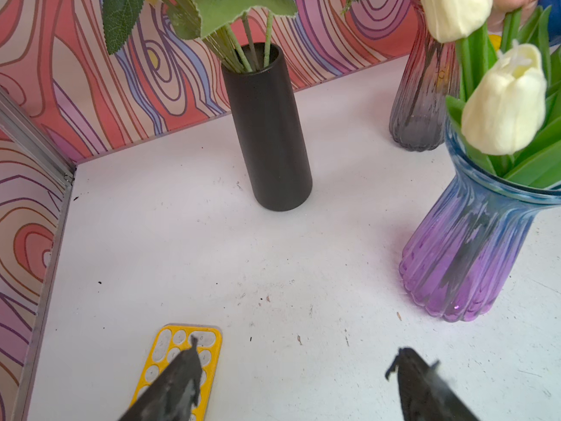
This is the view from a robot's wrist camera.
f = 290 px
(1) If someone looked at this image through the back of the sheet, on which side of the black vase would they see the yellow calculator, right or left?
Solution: right
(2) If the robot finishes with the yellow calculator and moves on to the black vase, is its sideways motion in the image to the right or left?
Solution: right
